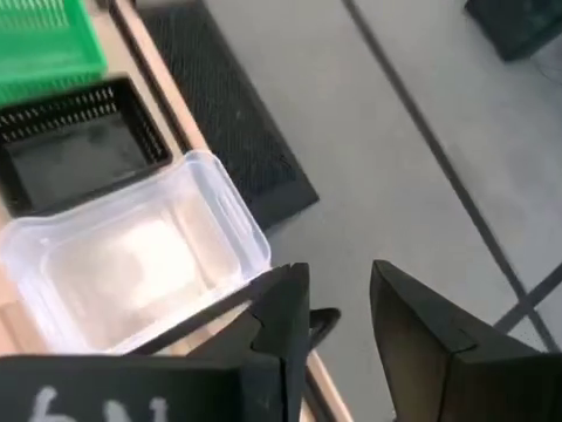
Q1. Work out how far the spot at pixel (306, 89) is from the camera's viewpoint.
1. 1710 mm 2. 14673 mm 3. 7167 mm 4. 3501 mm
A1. 1

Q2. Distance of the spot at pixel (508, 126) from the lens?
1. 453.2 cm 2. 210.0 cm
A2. 2

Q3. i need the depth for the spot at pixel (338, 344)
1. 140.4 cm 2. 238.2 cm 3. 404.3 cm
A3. 1

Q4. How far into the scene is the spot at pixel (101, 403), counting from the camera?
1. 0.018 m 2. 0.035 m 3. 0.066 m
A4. 2

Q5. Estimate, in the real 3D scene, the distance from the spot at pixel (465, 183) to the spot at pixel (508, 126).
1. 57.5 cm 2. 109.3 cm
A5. 1

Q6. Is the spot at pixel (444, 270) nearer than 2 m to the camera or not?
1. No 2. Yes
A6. 2

